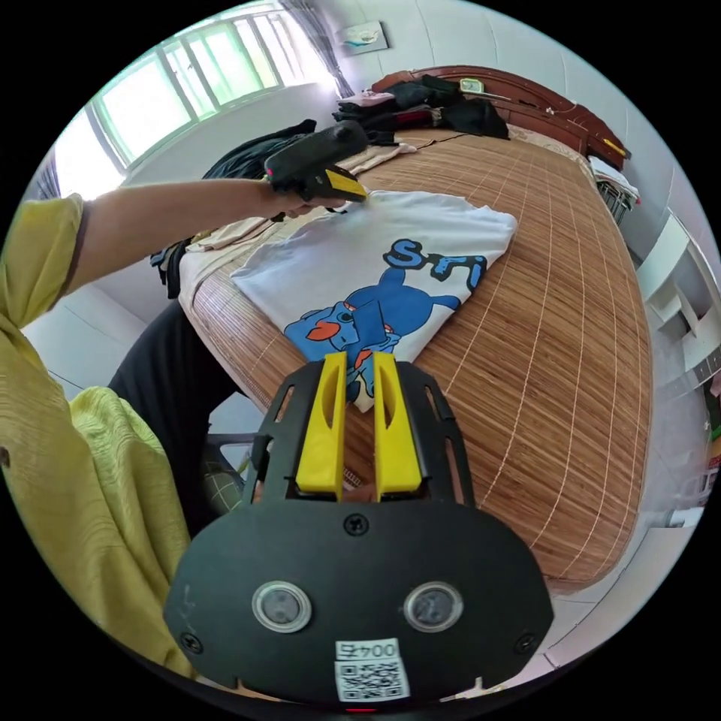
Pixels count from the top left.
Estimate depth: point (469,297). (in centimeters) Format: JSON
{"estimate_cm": 33.8}

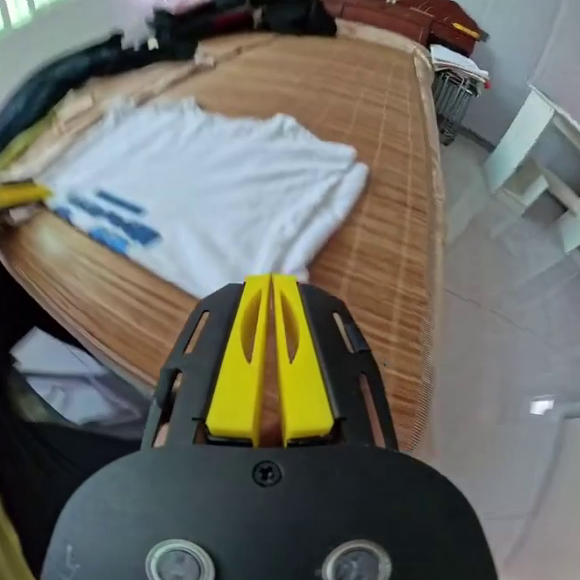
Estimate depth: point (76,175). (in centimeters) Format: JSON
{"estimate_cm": 49.2}

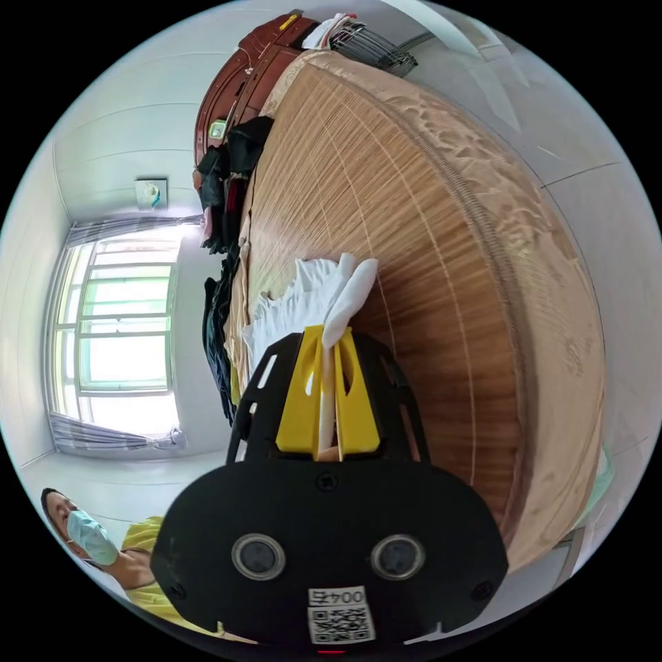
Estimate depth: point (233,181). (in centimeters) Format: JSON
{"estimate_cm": 158.0}

